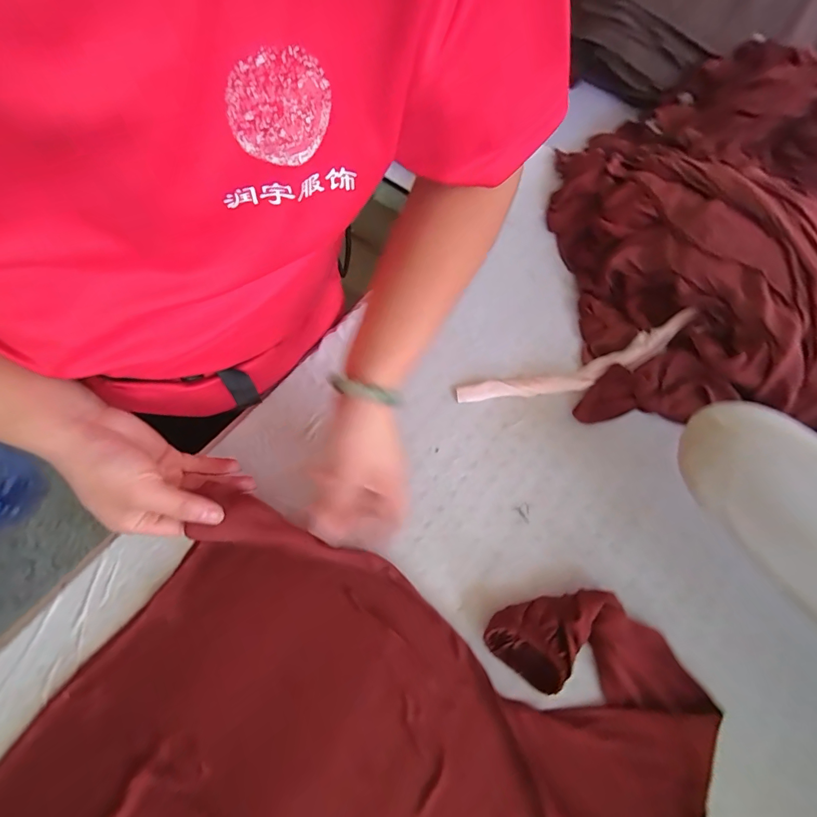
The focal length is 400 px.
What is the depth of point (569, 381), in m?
0.464
